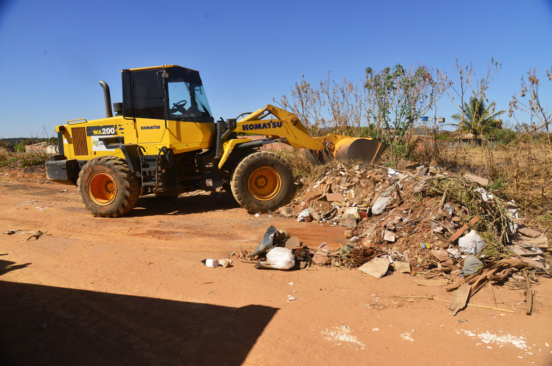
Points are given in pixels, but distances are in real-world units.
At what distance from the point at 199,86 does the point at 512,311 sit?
22.8ft

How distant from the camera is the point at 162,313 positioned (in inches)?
141

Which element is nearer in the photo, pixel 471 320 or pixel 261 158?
pixel 471 320

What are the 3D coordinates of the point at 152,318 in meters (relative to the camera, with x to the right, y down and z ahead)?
(-1.24, 1.36, 3.49)

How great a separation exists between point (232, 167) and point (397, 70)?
19.8 ft

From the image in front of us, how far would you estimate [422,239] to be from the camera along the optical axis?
198 inches

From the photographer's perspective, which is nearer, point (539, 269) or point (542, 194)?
point (539, 269)

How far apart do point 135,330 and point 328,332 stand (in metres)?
1.83

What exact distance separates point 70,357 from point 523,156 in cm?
853

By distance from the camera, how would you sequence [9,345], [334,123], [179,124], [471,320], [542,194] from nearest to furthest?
[9,345], [471,320], [542,194], [179,124], [334,123]

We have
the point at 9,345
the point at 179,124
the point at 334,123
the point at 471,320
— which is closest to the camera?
the point at 9,345

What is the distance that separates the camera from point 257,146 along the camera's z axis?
8047 mm

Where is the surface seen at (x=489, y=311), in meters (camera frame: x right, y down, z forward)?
(2.25, 1.35, 3.66)

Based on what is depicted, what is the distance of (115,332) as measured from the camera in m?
3.22

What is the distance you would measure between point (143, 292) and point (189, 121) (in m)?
4.44

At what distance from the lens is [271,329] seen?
3.36 metres

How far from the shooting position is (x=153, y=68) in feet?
24.1

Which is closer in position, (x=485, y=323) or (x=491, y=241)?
(x=485, y=323)

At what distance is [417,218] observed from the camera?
5.46m

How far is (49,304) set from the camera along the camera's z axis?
3.70 m

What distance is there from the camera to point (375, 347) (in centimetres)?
308

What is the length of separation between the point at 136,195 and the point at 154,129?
1.51 m

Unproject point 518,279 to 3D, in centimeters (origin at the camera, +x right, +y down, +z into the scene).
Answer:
(298, 118, 427)
